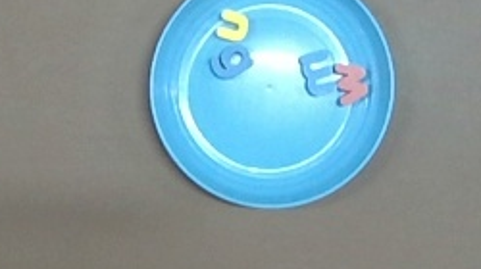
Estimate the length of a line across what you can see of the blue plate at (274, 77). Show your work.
True span ≈ 19.7 cm
Edges: (151, 85), (393, 85)
Span in pixels = 393 − 151 = 242 px
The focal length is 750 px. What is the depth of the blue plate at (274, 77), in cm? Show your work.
Depth = focal length × true span ÷ span in pixels = 750 × 19.7 ÷ 242 = 61.1 cm
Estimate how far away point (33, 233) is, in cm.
64.4
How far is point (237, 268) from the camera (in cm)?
64.2
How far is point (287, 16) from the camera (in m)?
0.619
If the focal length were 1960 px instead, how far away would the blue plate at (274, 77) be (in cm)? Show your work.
Depth = focal length × true span ÷ span in pixels = 1960 × 19.7 ÷ 242 = 159.6 cm
